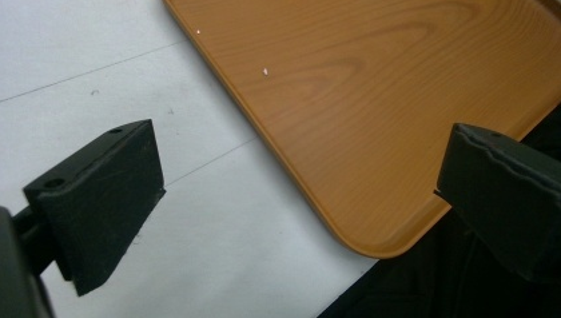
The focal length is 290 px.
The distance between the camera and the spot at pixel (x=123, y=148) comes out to 2.8 inches.
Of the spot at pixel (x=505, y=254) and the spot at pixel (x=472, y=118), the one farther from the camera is the spot at pixel (x=472, y=118).
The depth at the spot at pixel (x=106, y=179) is 2.6 inches.
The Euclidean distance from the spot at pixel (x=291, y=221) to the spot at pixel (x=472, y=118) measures 6.9 inches.
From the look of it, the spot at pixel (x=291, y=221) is 6.7 inches from the camera.
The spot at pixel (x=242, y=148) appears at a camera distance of 7.2 inches.
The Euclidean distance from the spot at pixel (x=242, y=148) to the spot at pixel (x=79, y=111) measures 3.8 inches.
